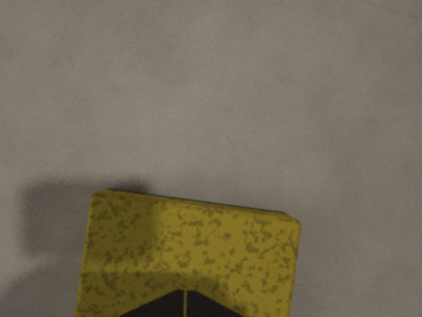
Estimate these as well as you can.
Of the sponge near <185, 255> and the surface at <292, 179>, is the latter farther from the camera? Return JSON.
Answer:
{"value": true}
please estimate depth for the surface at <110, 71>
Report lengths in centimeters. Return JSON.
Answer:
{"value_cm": 18.9}
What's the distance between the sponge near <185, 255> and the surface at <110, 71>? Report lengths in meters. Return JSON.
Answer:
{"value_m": 0.108}
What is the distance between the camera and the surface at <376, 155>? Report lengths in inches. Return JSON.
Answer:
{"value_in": 7.8}
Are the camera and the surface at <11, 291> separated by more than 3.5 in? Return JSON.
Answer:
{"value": true}
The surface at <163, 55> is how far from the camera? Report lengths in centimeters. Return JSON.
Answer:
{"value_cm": 19.1}
